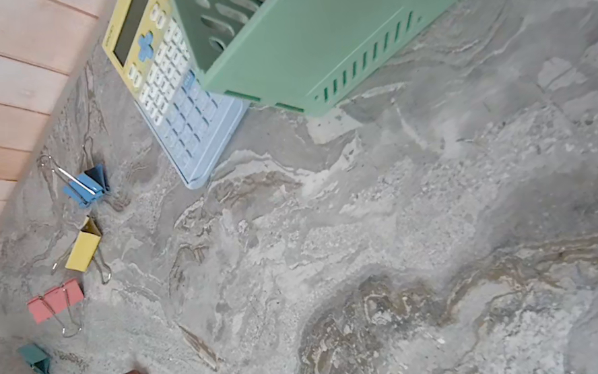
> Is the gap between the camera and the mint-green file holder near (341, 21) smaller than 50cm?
Yes
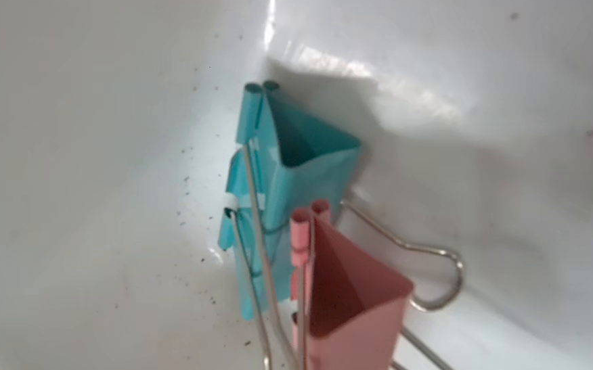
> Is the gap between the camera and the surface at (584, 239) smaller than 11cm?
Yes
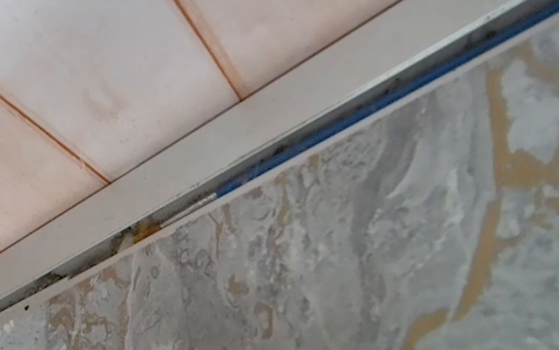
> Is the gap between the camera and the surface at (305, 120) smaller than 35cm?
Yes
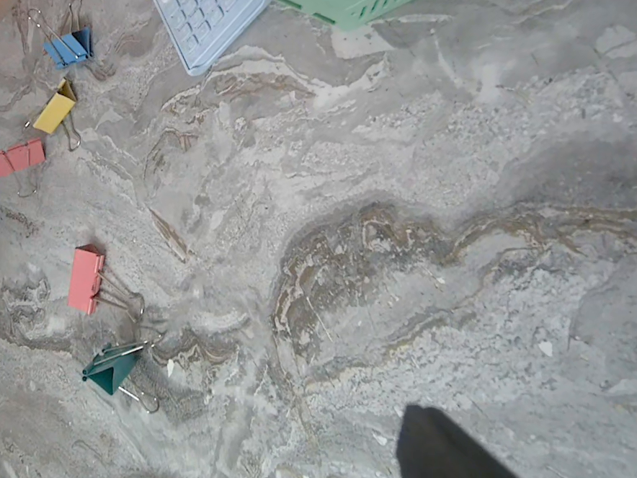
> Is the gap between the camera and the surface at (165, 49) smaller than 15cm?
No
